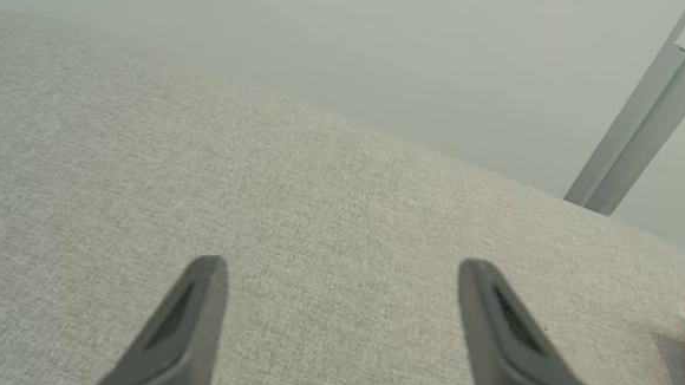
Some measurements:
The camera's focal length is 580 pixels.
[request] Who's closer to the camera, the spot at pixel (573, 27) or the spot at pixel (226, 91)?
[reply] spot at pixel (226, 91)
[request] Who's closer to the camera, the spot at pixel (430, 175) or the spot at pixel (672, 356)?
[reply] spot at pixel (672, 356)
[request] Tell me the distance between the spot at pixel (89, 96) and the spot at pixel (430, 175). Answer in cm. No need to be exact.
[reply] 23
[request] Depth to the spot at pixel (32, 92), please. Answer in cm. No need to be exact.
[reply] 34
